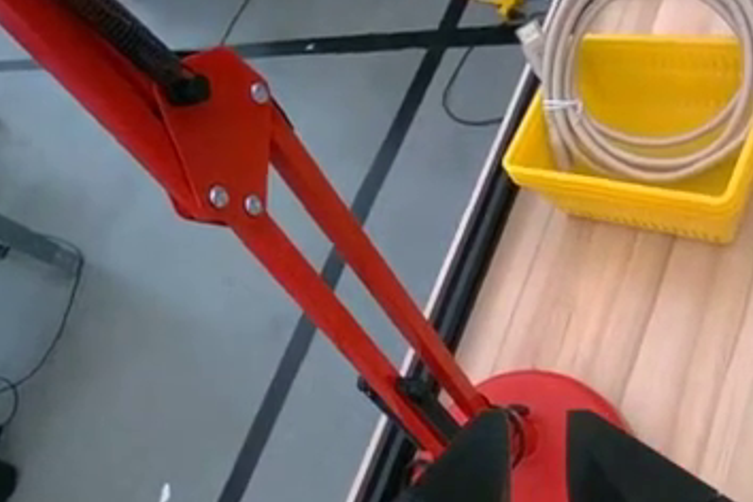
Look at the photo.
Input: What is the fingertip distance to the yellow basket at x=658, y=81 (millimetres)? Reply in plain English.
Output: Distance from the claw tips to the yellow basket at x=658, y=81 is estimated at 407 millimetres.
